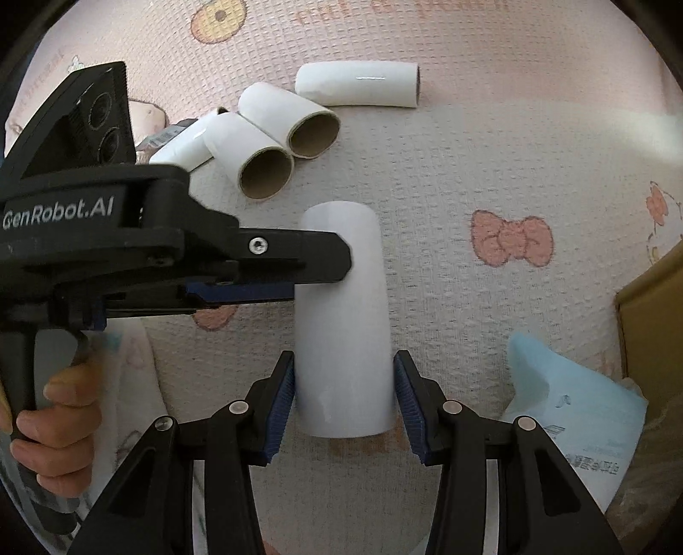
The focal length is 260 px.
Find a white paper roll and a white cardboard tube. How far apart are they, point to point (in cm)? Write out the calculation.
White paper roll: pixel (328, 83), depth ≈ 17.6 cm
White cardboard tube: pixel (342, 332), depth ≈ 10.5 cm
Gap in the image plane ≈ 19.4 cm
Depth gap = 17.6 − 10.5 = 7.1 cm
Total distance = √(gap in the image plane² + depth gap²) = √(19.4² + 7.1²) = 20.7 cm
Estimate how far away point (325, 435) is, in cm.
9.6
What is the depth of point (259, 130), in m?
0.171
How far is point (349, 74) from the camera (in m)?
0.166
